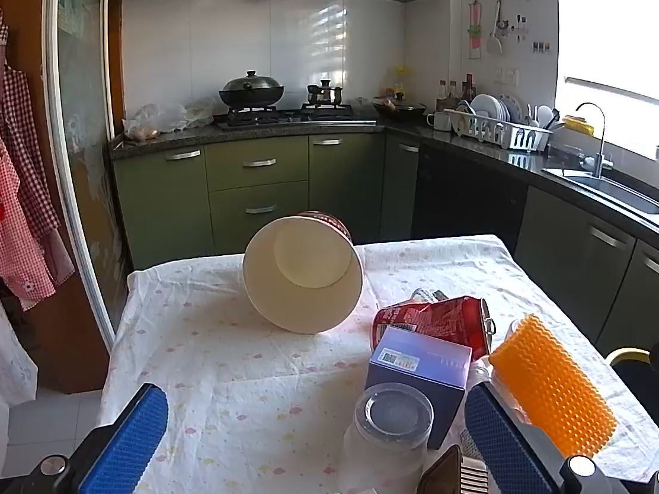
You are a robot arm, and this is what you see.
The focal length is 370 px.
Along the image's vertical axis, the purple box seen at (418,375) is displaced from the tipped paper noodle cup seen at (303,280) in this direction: down.
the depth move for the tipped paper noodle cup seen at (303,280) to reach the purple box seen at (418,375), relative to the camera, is closer
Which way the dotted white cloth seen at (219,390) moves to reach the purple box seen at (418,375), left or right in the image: right.
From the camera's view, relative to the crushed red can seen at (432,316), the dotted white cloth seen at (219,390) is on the left.
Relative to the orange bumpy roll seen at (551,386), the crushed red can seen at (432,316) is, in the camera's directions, 79 millimetres to the left, 53 millimetres up and 86 millimetres forward.
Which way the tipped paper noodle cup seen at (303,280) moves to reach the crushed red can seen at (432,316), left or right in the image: right.
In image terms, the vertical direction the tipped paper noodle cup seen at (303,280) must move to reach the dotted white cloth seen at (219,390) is down.
